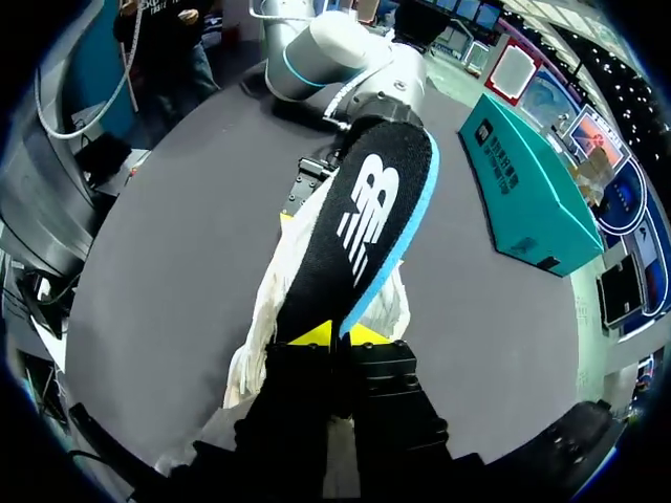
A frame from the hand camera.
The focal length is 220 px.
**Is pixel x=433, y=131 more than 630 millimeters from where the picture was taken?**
No

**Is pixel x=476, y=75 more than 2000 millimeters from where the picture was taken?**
Yes

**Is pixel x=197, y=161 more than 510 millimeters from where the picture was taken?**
No

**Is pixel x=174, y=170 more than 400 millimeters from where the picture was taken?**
No

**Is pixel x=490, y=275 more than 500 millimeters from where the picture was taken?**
No

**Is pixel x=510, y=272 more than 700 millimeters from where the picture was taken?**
No

